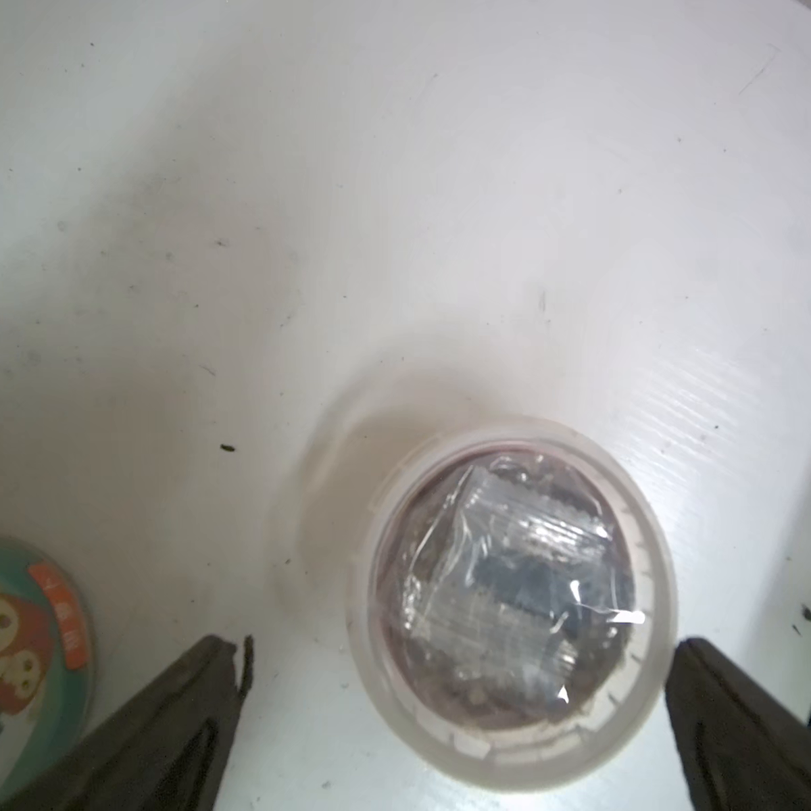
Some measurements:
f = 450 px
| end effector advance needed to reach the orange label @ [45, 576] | 1.4 in. |
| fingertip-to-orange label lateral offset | 4.8 in to the left. |
